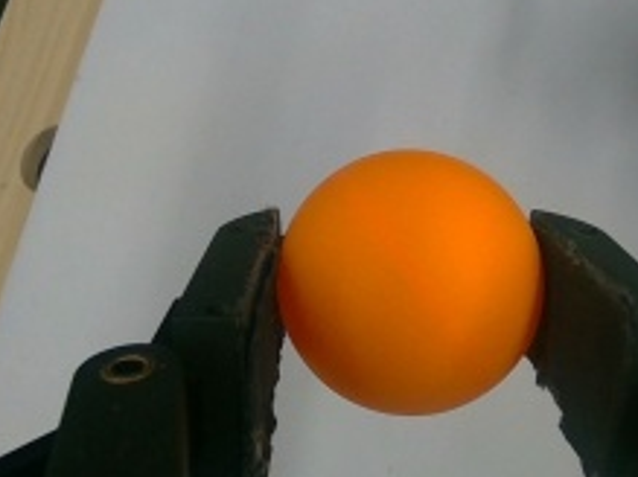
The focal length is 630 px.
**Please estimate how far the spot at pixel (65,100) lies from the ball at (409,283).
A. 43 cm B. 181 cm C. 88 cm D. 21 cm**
A

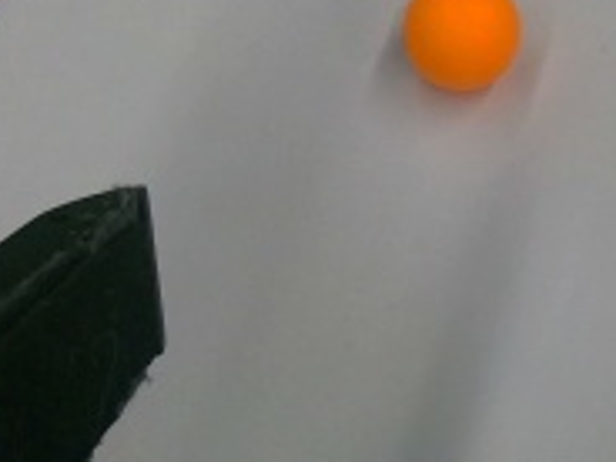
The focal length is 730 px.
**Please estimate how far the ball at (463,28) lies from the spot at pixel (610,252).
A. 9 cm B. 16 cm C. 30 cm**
A

